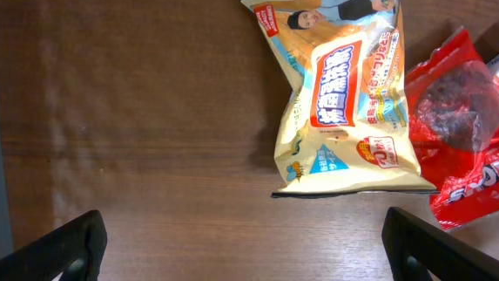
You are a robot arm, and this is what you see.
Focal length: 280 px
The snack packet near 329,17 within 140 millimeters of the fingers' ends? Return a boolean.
false
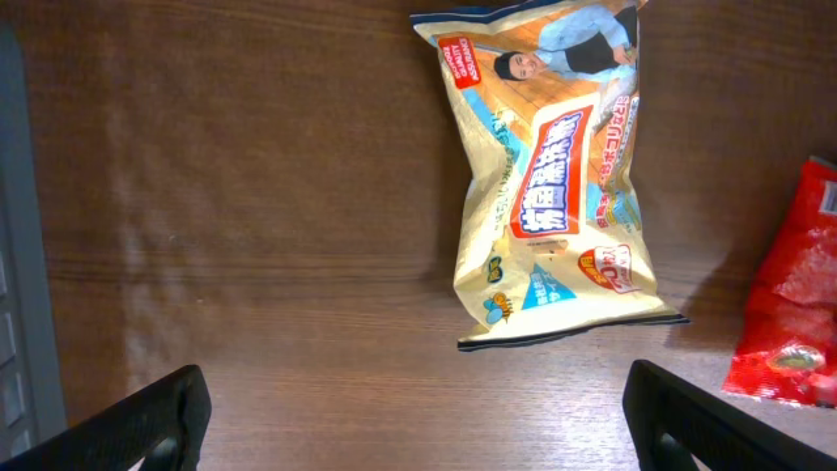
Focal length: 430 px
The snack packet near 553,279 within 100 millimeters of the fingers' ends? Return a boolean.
false
